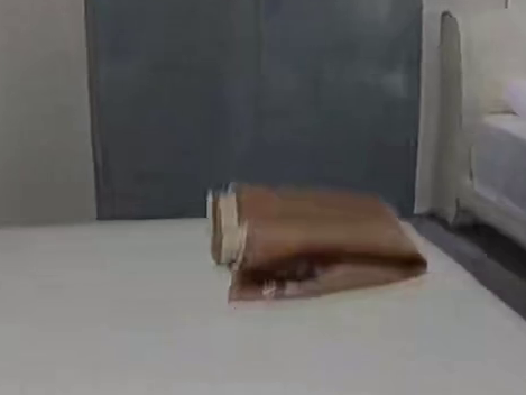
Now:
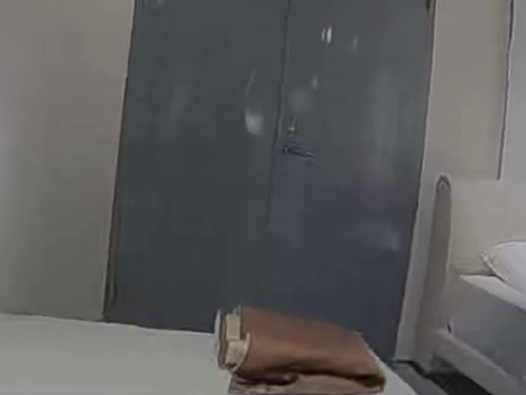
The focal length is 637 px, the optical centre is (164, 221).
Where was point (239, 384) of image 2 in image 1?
[244, 286]
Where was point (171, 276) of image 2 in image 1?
[163, 153]
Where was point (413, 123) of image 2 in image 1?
out of view
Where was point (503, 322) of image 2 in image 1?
out of view
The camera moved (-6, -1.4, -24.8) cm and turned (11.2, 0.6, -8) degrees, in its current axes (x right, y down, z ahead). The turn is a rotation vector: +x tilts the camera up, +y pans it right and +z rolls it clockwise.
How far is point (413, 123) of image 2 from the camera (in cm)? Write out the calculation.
Same point in image 1: out of view, so can't triangulate
Depth by eye ≈ 293.2 cm
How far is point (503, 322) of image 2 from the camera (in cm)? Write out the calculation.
Same point in image 1: out of view, so can't triangulate
Depth by eye ≈ 226.5 cm
